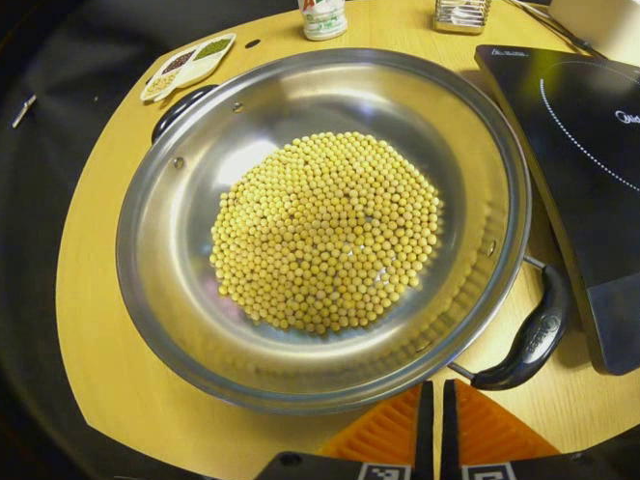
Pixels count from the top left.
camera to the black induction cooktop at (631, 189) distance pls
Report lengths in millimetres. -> approximately 134 millimetres
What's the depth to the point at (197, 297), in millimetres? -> approximately 213 millimetres
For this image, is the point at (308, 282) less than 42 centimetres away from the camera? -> yes
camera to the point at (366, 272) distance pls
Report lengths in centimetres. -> approximately 20.2 centimetres
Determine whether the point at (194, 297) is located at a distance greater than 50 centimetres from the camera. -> no
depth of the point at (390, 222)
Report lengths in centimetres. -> approximately 21.0 centimetres
